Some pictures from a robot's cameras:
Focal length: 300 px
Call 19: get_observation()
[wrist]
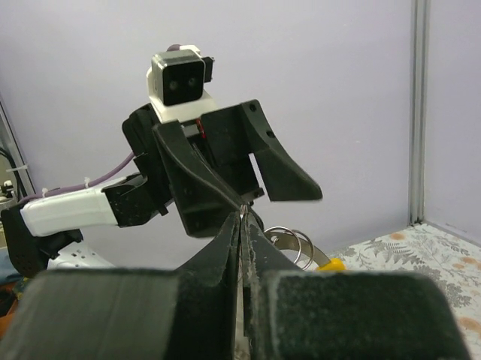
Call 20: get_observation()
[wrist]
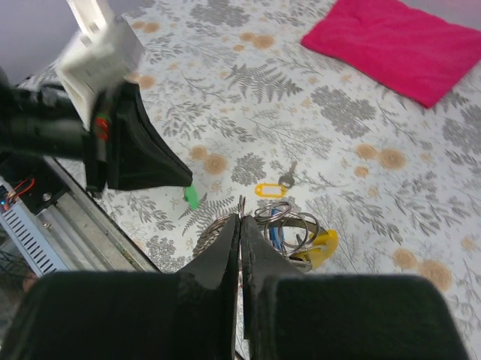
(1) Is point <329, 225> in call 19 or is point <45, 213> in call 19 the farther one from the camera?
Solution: point <329, 225> in call 19
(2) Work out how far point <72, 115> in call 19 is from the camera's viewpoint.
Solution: about 62.6 centimetres
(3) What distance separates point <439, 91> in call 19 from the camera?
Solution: about 77.3 centimetres
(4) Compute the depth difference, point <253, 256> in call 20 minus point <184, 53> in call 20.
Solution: about -55.2 centimetres
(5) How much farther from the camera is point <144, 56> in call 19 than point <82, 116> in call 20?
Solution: 41.9 centimetres
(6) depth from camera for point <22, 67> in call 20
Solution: about 70.3 centimetres
